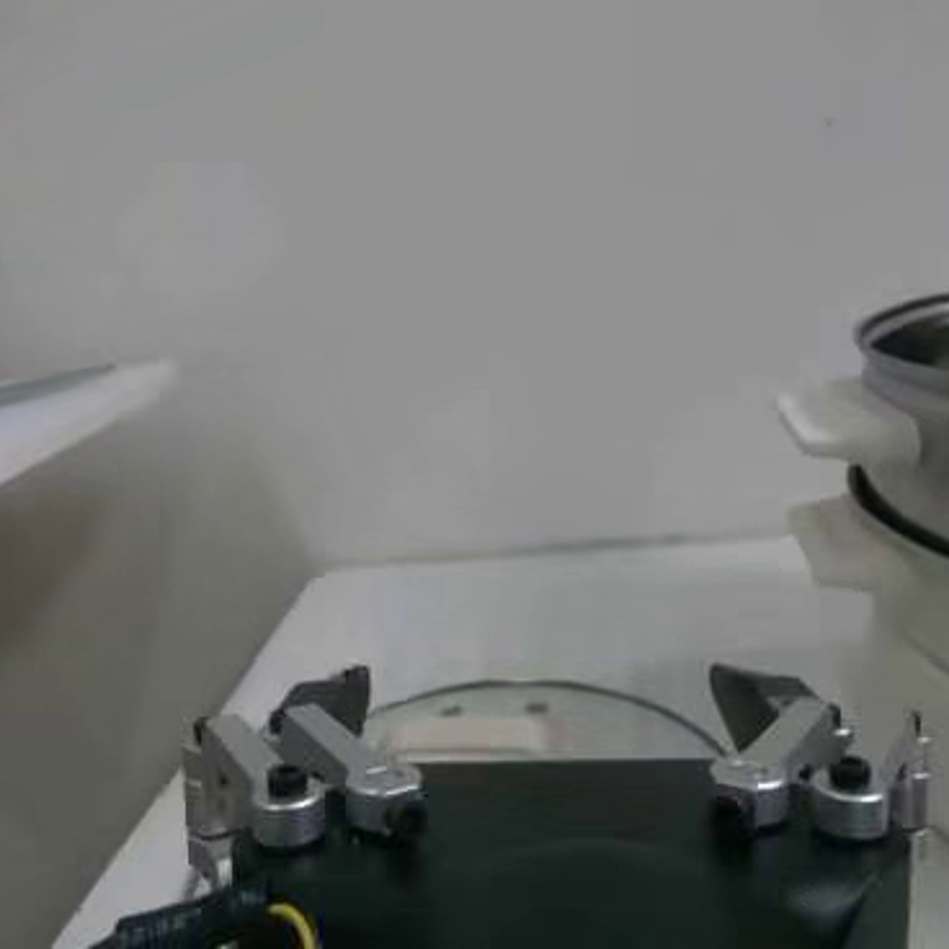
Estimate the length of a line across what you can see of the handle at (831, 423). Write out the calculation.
Actual span ≈ 5.1 cm
Edges: (786, 426), (912, 418)
Span in the image = √((912 − 786)² + (426 − 418)²) = 126 px
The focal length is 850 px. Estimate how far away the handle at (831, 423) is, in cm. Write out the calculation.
Distance from the camera = focal length × actual span ÷ span in the image = 850 × 5.1 ÷ 126 = 34.4 cm
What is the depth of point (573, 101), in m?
0.640
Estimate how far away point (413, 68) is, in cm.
64.4
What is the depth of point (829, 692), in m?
0.504
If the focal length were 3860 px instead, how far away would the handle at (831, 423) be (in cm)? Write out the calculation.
Distance from the camera = focal length × actual span ÷ span in the image = 3860 × 5.1 ÷ 126 = 156.2 cm
